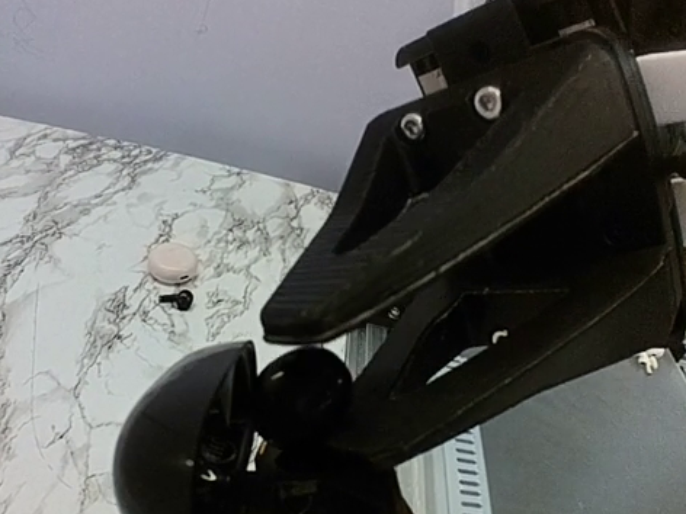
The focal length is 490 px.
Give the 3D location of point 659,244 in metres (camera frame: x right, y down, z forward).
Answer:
(0.070, -0.003, 0.093)

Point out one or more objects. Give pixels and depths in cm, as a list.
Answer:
- tiny black earbud [178, 298]: 43.2 cm
- cream-white charging case [175, 260]: 45.6 cm
- black round hinged puck [185, 465]: 6.7 cm

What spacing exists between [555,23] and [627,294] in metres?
0.063

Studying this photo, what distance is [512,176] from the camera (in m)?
0.075

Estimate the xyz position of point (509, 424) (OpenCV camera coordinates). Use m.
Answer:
(0.156, 0.155, 0.422)

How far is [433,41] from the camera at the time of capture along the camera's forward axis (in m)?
0.121

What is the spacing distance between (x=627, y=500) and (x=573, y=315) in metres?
0.426

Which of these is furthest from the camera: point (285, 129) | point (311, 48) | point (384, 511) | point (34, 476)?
point (285, 129)

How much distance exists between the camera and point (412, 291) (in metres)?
0.071

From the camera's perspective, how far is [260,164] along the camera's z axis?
734 millimetres

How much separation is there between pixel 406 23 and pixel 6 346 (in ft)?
1.969

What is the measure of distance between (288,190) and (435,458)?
413 mm

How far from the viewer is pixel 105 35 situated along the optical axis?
0.628 m

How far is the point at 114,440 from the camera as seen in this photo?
300 mm

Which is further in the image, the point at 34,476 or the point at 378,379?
the point at 34,476

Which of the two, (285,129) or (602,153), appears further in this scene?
(285,129)

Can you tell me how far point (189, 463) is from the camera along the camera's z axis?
67mm

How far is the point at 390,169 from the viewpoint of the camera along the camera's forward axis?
0.364 ft
